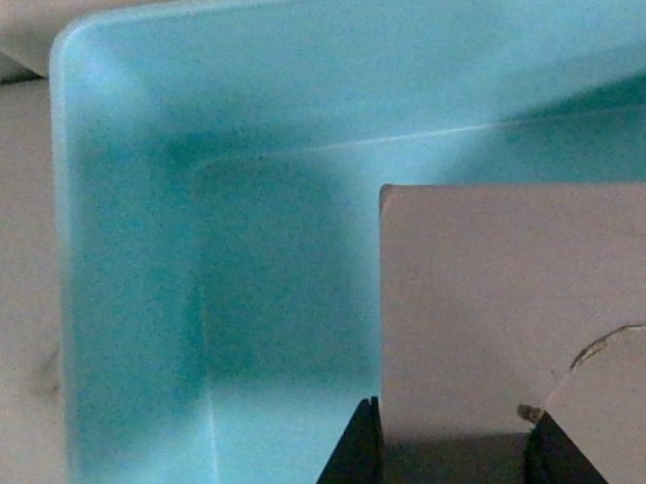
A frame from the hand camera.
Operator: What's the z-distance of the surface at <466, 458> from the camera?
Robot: About 8.7 centimetres.
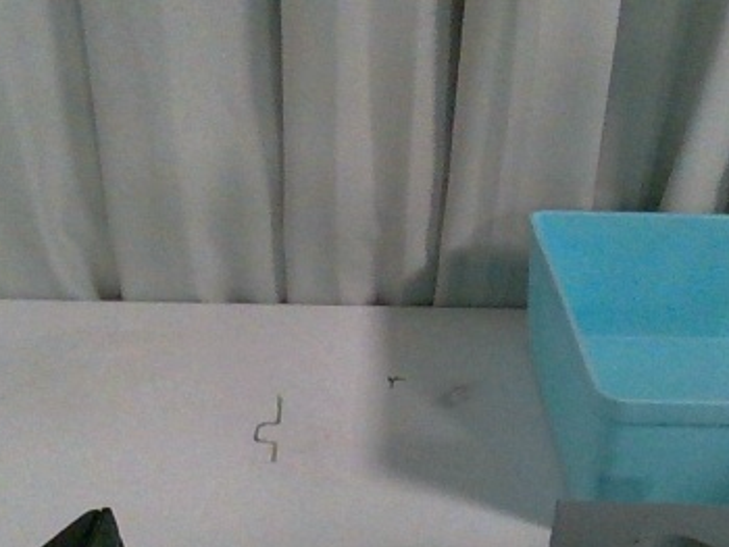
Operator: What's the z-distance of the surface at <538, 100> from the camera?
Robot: About 58.4 centimetres.
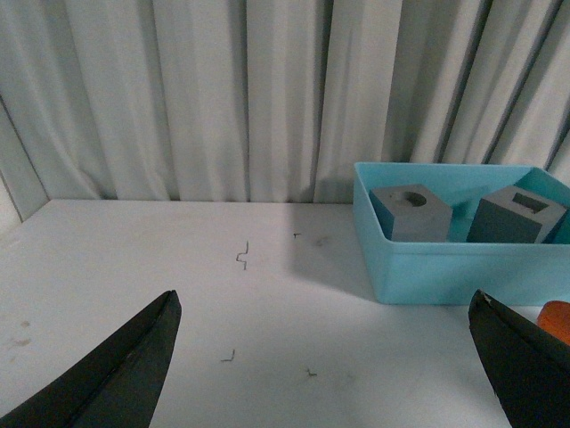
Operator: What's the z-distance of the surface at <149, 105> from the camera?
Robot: About 57.6 centimetres.
